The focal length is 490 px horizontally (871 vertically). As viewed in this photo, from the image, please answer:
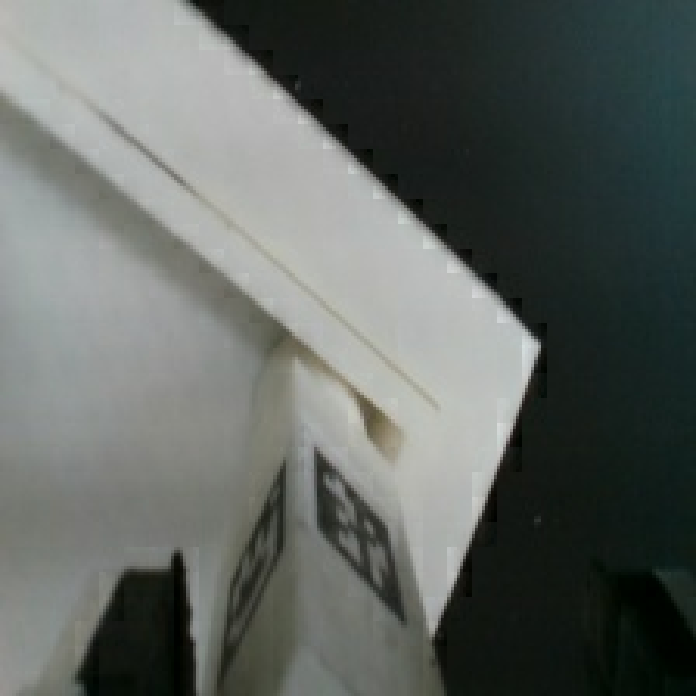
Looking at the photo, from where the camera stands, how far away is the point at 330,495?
3.32 inches

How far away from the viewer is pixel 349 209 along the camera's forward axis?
11.9 cm

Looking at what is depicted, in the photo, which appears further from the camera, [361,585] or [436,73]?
[436,73]

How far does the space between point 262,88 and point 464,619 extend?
0.128 m

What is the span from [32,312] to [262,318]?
6.5 cm

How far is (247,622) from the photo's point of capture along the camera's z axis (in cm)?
8.5

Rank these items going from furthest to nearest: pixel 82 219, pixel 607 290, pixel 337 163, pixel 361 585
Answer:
pixel 607 290
pixel 82 219
pixel 337 163
pixel 361 585

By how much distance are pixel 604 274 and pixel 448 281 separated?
0.070 m

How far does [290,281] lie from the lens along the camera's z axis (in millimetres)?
120

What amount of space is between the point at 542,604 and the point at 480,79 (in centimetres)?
11.0

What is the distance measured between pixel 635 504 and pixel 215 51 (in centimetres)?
16.7

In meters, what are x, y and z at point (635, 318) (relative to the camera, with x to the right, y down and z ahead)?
(0.096, -0.005, 0.167)

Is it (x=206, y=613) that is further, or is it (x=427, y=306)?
(x=206, y=613)

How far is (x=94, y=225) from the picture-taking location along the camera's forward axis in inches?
5.51

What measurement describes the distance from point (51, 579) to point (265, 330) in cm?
8.2

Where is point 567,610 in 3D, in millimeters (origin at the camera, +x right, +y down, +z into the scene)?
(80, 57, 185)

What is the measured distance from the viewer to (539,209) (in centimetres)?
15.6

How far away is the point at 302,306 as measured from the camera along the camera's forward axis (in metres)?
0.122

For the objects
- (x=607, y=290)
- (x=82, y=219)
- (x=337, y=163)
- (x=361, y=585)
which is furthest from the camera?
(x=607, y=290)

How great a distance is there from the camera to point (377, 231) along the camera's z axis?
4.74 inches

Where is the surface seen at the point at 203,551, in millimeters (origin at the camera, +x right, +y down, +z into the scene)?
(-49, 38, 161)

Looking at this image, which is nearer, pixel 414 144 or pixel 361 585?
pixel 361 585

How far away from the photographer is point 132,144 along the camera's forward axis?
0.111m
